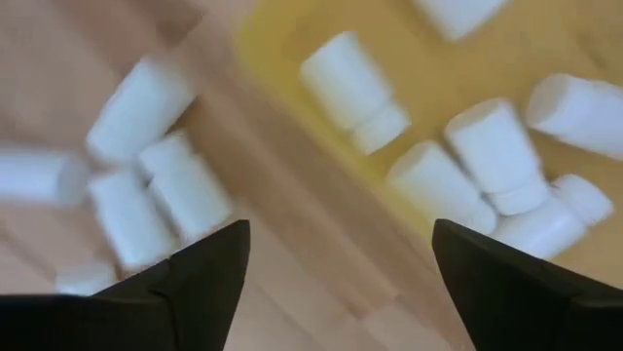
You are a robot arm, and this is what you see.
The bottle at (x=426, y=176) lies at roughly 0.198 meters from the camera.
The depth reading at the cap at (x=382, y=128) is 0.195 meters.
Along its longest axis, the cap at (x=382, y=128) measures 0.038 meters.
